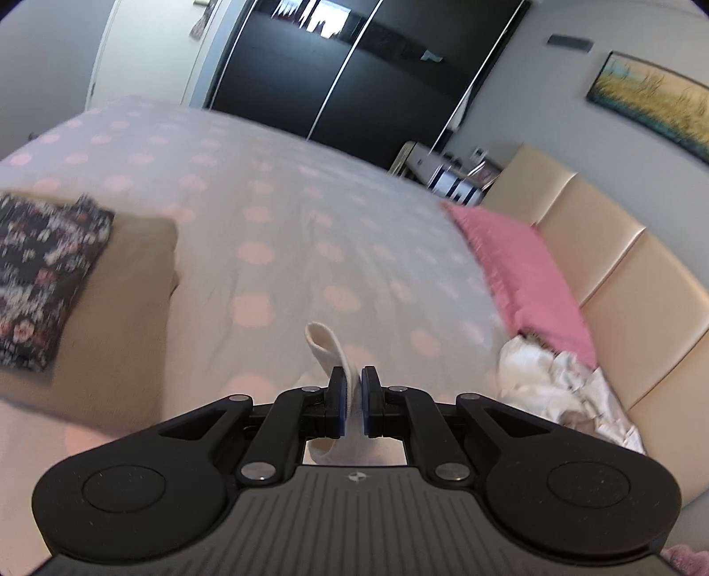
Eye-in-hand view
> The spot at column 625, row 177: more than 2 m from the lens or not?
nope
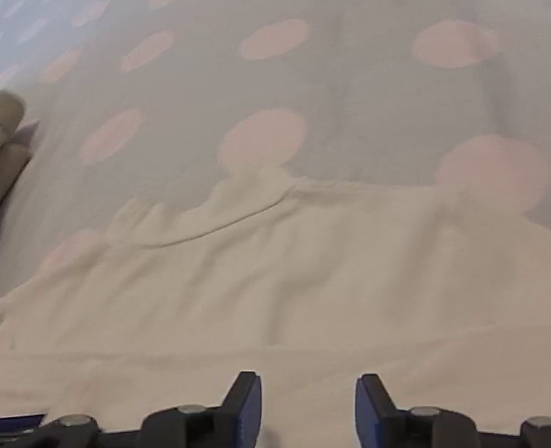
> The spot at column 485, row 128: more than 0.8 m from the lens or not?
nope
